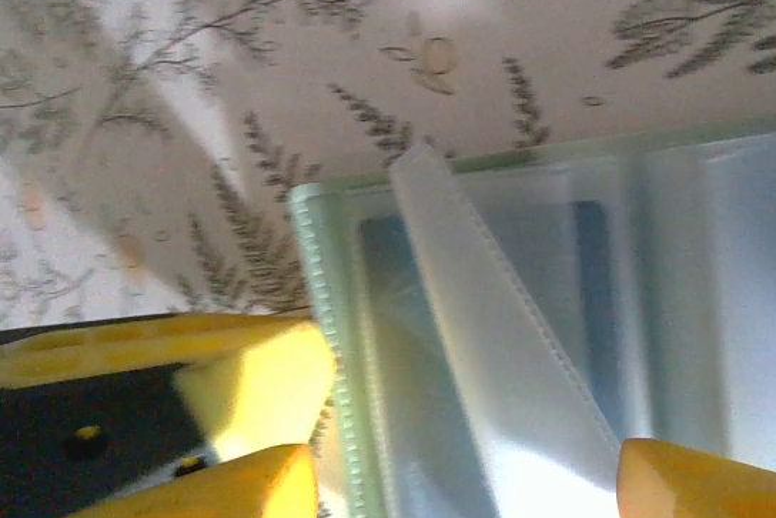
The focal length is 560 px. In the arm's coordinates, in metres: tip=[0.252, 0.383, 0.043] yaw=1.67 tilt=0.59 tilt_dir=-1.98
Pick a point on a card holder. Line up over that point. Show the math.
Card holder: at (415, 344)
Where the gripper would land: (517, 422)
Gap right in the picture ≈ -0.027 m
Gap up in the picture ≈ 0.010 m
Picture right, in the arm's axes = (cos(yaw), sin(yaw)) = (cos(1.67), sin(1.67)) = (-0.099, 0.995)
Picture up, in the arm's axes = (-sin(yaw), cos(yaw)) = (-0.995, -0.099)
Move = gap right * picture right + gap up * picture up = -0.027 * (-0.099, 0.995) + 0.010 * (-0.995, -0.099) = (-0.007, -0.028) m
Target = tip + move = (0.252, 0.383) + (-0.007, -0.028) = (0.245, 0.355) m
Distance to move = sqrt((-0.007)^2 + (-0.028)^2) = 0.029 m
Already lined up (within 0.02 m)? 0.029 >= 0.02, so no
